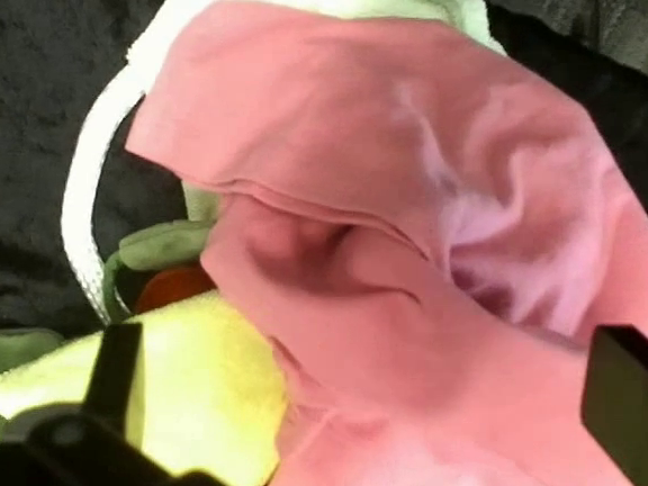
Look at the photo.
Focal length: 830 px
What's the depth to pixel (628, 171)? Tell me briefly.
Seen from the camera, pixel (628, 171) lies at a depth of 15.6 inches.
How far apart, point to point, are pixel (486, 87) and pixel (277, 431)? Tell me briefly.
The estimated distance from pixel (277, 431) to pixel (486, 87) is 5.5 inches.
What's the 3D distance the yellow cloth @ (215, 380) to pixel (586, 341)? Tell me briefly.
The 3D distance between the yellow cloth @ (215, 380) and pixel (586, 341) comes to 5.0 inches.
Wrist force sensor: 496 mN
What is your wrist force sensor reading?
My wrist force sensor reads 496 mN.
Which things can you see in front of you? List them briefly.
Crumpled fabrics, a white loop, a dark surface, black gripper fingers
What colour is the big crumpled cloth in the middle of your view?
Pink
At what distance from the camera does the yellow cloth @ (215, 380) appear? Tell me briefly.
The estimated depth of the yellow cloth @ (215, 380) from the camera is 10.7 inches.
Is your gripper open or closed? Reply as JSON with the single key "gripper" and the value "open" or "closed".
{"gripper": "open"}
